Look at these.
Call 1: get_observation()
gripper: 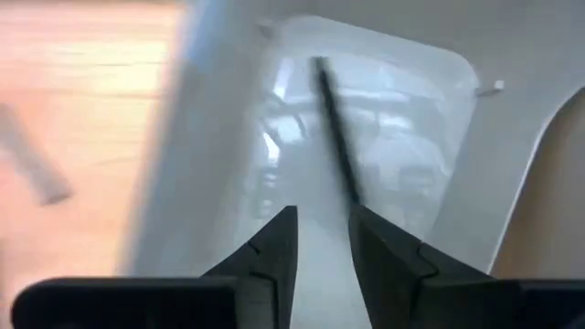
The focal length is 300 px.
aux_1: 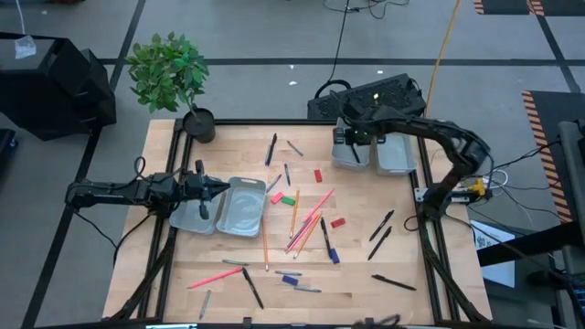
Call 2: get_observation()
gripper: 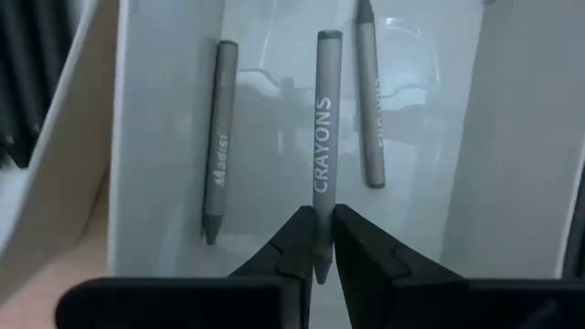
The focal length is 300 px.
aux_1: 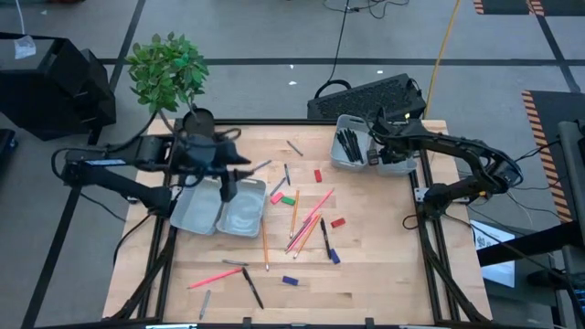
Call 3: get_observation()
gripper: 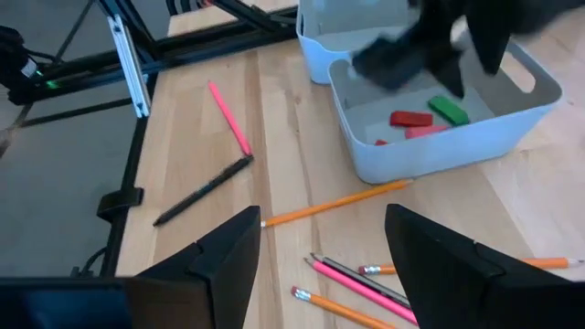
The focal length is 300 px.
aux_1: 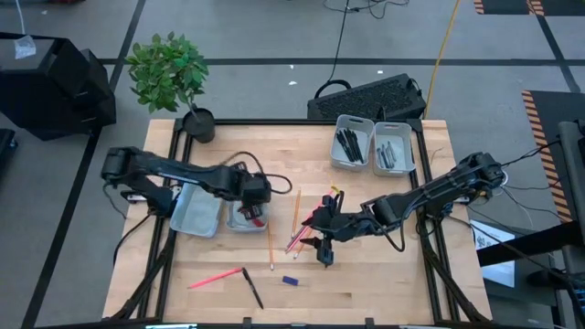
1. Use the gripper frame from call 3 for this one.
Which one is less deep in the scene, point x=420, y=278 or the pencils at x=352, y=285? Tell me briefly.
The closer one is point x=420, y=278.
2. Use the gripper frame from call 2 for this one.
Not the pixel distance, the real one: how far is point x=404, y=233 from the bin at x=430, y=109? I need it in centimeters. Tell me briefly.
It's about 6.5cm.
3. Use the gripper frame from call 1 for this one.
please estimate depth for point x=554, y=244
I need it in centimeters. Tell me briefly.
The camera is 16.5cm from point x=554, y=244.
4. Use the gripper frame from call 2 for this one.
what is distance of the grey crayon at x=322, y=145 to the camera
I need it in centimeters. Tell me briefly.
Somewhere near 9.3cm.
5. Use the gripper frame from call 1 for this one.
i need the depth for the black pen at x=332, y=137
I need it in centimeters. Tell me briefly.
I'd say 17.4cm.
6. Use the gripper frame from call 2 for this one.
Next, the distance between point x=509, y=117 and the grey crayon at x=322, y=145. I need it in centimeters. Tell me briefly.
approx 9.6cm
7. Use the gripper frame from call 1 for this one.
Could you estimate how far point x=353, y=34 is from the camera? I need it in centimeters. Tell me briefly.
16.9cm.
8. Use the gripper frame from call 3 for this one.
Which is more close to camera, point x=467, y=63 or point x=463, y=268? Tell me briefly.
Point x=463, y=268 is closer.
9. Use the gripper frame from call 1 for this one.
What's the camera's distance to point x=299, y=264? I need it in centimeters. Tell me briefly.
Looks like 18.4cm.
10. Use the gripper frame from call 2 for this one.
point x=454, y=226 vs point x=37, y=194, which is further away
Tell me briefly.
Point x=454, y=226, it's more distant.
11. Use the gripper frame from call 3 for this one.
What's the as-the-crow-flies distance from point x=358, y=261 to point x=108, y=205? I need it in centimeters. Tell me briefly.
Straight line: 31.2cm.
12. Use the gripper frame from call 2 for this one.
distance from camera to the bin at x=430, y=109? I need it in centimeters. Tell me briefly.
Somewhere near 14.9cm.
